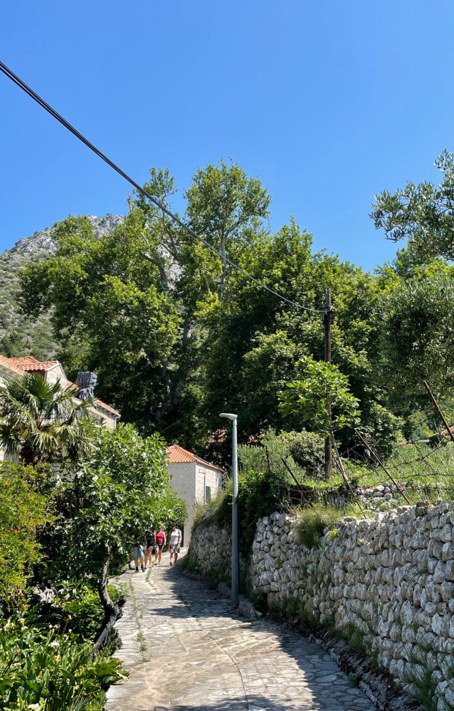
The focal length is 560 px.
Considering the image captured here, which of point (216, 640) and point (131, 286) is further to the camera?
point (131, 286)

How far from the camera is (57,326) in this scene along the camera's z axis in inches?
1367

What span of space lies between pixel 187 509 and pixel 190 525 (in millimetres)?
1082

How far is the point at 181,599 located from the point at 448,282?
38.1 ft

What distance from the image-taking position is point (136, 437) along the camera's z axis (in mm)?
10898

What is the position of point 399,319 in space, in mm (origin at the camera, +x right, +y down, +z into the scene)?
(2550, -534, 8242)

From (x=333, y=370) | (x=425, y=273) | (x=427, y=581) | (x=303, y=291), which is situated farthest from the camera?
(x=303, y=291)

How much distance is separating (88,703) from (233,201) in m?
33.4

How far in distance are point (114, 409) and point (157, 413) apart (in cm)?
270

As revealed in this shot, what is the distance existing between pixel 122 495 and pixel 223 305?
65.2 feet

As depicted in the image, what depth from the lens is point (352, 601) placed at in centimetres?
877

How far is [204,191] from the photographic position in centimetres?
3638

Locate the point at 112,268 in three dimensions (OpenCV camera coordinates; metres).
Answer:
(-7.15, -5.40, 34.62)

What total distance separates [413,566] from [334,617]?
133 inches

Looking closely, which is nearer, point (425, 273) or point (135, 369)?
point (425, 273)

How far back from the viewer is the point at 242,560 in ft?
52.2

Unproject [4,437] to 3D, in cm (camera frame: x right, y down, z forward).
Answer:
(-460, 170, 1150)

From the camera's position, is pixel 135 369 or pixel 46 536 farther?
pixel 135 369

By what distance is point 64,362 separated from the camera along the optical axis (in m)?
36.1

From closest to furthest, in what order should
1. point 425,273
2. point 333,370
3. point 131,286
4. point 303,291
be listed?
point 333,370 < point 425,273 < point 303,291 < point 131,286

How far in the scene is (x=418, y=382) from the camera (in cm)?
855

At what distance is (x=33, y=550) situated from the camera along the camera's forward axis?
8.90 metres

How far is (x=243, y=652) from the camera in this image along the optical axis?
923 centimetres
